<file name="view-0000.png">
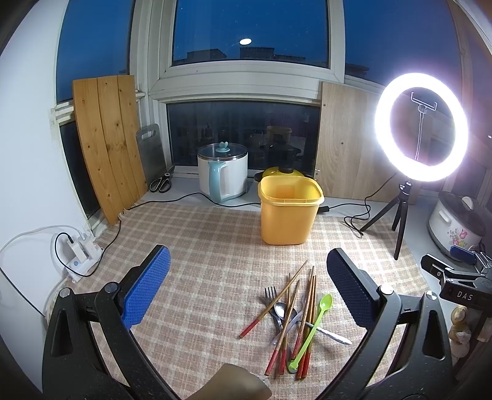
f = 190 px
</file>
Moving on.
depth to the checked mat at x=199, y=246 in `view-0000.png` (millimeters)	446
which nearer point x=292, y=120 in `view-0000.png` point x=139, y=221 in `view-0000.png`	point x=139, y=221 in `view-0000.png`
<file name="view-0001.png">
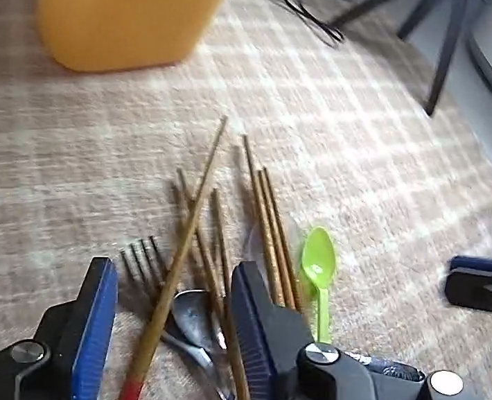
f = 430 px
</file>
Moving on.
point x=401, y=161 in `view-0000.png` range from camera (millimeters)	350
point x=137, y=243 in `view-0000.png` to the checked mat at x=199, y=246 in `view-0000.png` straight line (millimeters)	176
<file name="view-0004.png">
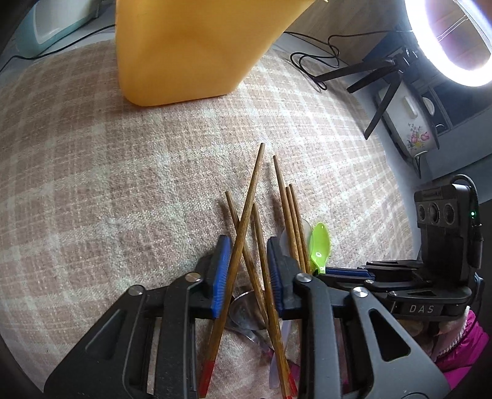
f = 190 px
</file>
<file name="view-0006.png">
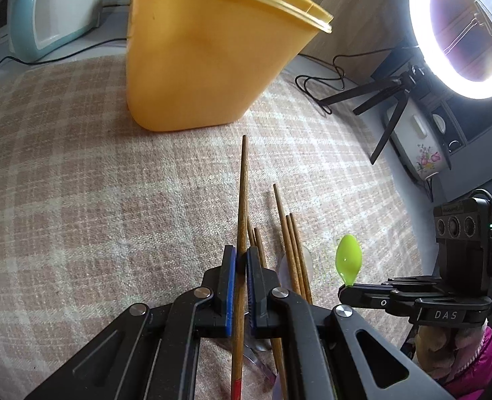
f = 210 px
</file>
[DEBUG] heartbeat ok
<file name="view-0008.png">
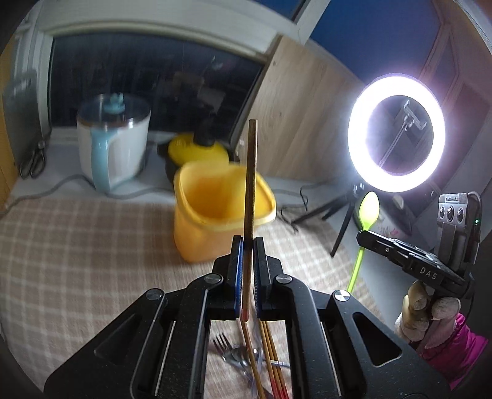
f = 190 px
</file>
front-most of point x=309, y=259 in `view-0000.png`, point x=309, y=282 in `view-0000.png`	point x=309, y=282 in `view-0000.png`
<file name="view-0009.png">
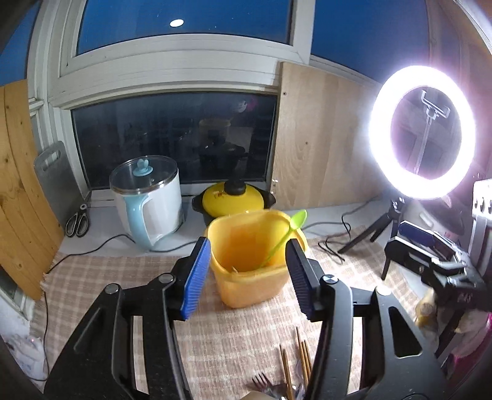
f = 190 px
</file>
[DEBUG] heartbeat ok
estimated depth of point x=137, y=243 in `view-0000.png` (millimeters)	435
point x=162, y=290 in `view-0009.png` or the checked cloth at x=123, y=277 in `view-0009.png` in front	point x=162, y=290 in `view-0009.png`
